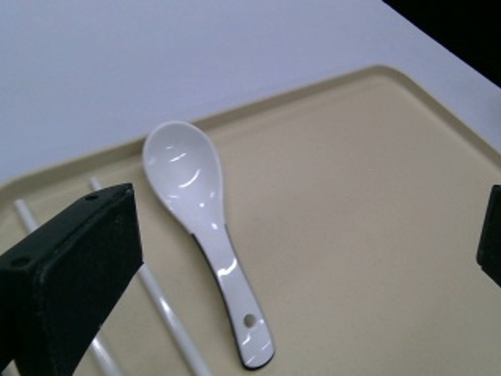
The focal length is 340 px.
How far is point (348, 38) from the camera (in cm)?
40.0
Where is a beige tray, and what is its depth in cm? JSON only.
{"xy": [381, 196], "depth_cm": 25.2}
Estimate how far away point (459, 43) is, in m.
0.514
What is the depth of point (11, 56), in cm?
22.0
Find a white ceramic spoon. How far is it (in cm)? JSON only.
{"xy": [199, 207], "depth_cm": 18.4}
